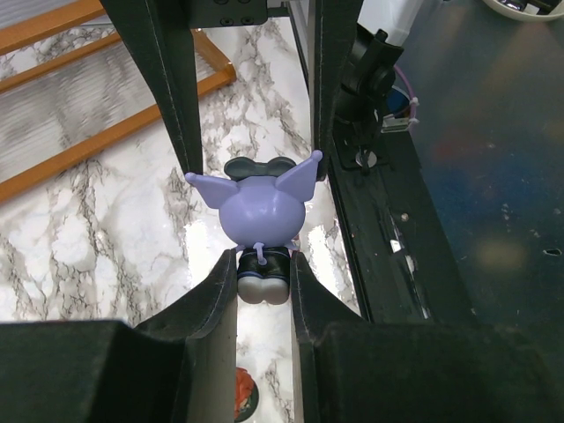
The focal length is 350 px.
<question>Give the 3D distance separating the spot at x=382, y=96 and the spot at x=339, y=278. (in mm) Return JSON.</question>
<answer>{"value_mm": 233}</answer>
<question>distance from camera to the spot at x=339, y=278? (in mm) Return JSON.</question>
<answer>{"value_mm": 420}</answer>
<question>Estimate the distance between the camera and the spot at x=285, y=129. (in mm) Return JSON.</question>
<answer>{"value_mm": 510}</answer>
